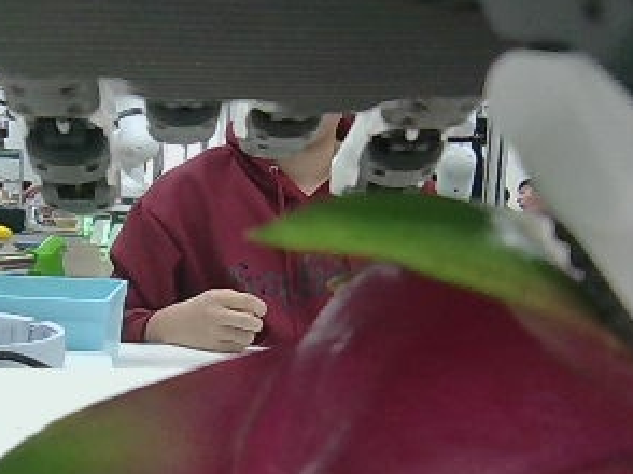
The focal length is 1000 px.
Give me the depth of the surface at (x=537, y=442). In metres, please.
approximately 0.106 m

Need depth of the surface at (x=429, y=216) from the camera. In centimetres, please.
approximately 10.7 cm

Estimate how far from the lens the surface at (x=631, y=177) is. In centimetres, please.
approximately 8.5 cm

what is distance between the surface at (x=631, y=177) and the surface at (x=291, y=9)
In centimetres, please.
approximately 3.4 cm

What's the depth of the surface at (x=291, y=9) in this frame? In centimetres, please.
approximately 9.5 cm

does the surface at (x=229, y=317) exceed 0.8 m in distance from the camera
yes

